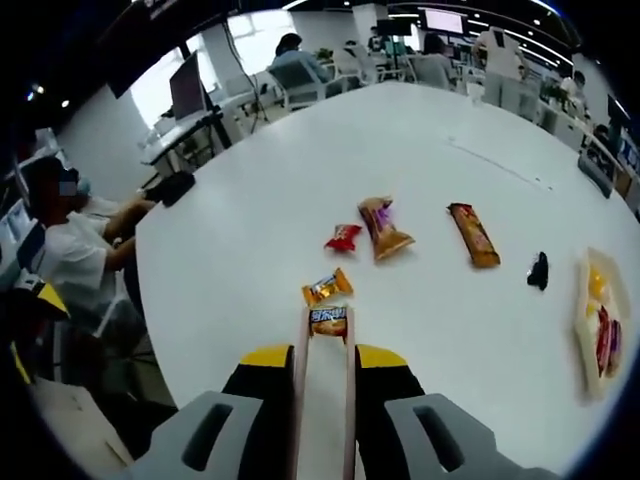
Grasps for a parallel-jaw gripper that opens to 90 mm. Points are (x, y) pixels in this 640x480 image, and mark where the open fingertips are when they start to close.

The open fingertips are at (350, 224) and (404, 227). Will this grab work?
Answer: Yes

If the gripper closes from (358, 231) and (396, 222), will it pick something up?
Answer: Yes

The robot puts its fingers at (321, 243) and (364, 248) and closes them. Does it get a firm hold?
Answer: Yes

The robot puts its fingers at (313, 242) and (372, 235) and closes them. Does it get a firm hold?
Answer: No

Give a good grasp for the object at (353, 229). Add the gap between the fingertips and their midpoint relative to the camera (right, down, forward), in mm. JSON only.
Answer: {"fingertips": [[336, 264], [348, 217]], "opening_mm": 63, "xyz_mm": [21, -9, 223]}

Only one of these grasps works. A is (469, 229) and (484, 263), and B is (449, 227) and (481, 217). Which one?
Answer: B

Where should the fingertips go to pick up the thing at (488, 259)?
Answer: [[454, 237], [487, 231]]

